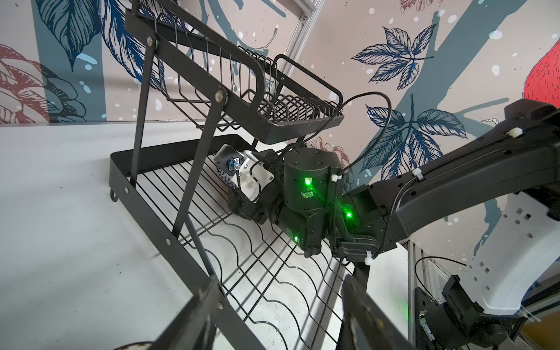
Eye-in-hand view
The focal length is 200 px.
The planar move that aligns the end effector with the dish rack near [281, 300] is 0.1 in right and 8.3 in down.
The camera is separated from the dish rack near [281, 300] by 11.7 in.
